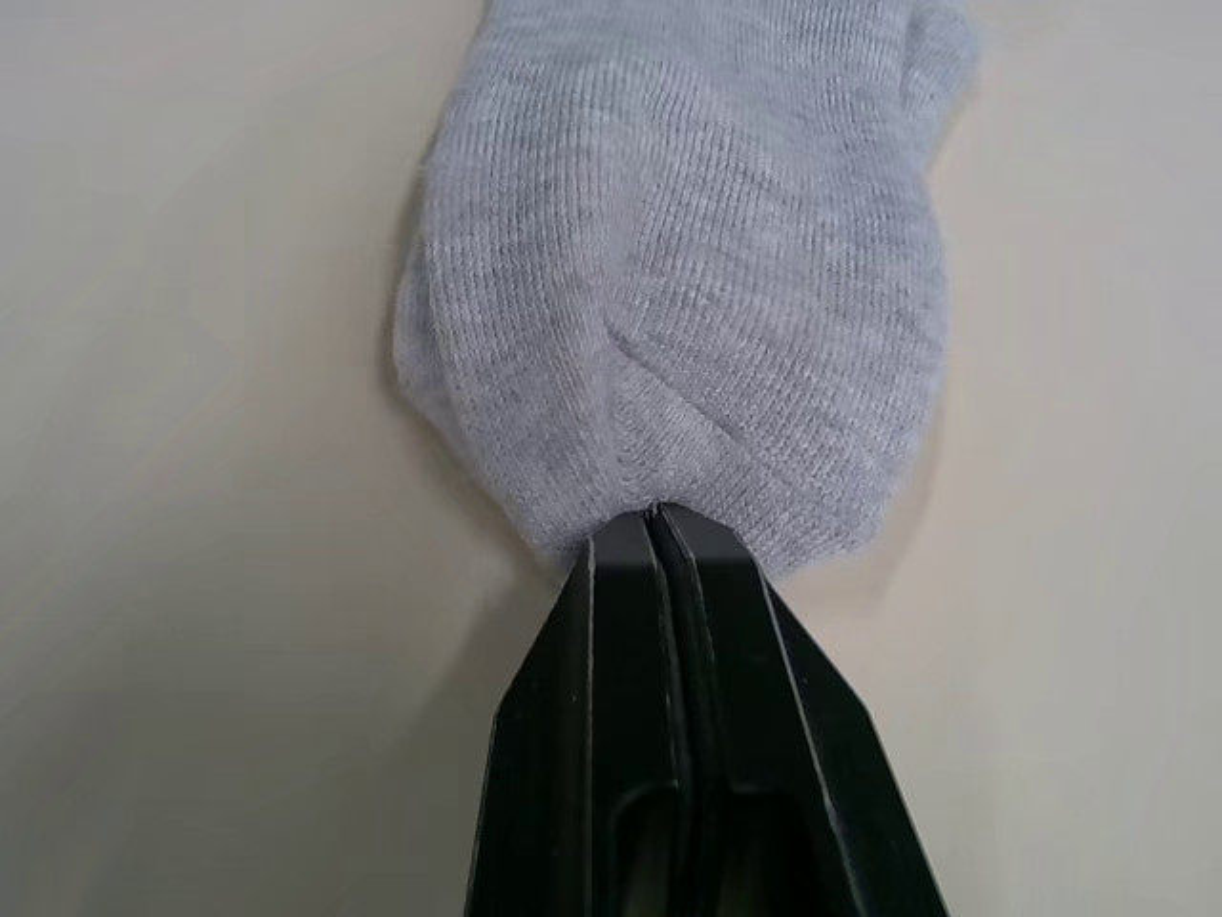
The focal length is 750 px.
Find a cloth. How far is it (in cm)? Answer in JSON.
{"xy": [673, 297], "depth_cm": 10.1}
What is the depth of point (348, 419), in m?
0.103
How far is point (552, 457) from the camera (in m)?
0.091
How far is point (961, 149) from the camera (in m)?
0.140
